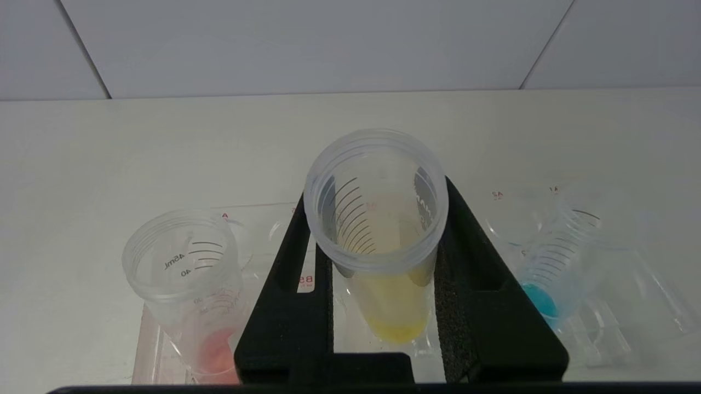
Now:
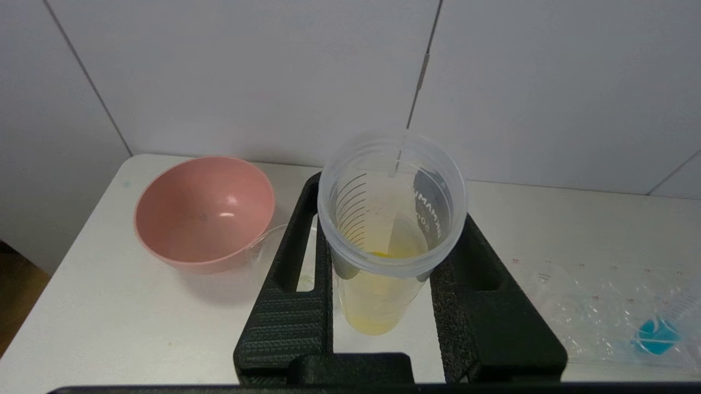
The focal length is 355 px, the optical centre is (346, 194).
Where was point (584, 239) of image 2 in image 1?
[472, 173]
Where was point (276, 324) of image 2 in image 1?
on the gripper
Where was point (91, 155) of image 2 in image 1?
out of view
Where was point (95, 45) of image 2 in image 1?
out of view
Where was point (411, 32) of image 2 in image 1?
out of view
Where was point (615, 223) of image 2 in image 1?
[521, 144]
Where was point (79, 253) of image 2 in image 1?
out of view
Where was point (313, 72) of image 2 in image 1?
out of view
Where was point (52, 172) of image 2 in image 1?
out of view
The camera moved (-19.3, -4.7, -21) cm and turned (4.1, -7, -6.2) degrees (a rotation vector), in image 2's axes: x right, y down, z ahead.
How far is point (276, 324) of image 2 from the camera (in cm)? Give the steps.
In image 1: it moves with the camera, so can't triangulate
Depth ≈ 7.1 cm
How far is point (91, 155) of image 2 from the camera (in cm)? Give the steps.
In image 1: out of view, so can't triangulate
Depth ≈ 53.8 cm
